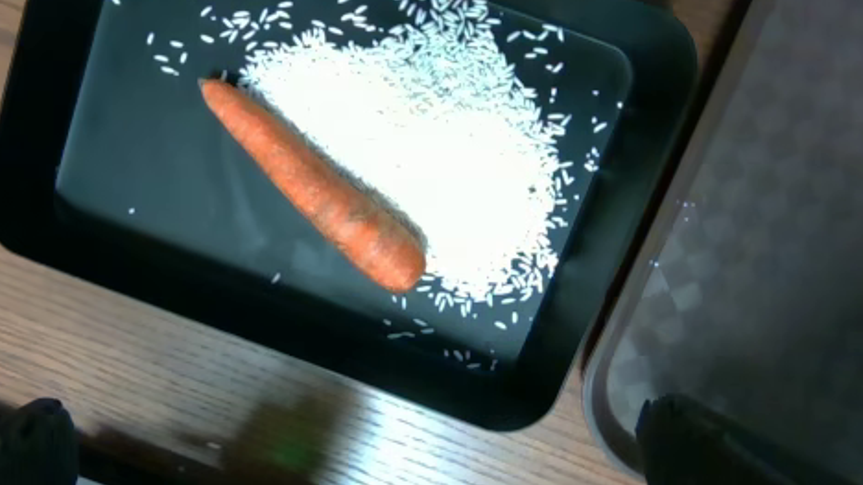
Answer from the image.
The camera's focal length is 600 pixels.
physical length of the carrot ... 5.3 in
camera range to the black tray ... 11.8 in
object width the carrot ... 0.9 in
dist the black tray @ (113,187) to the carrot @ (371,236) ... 5.3 in
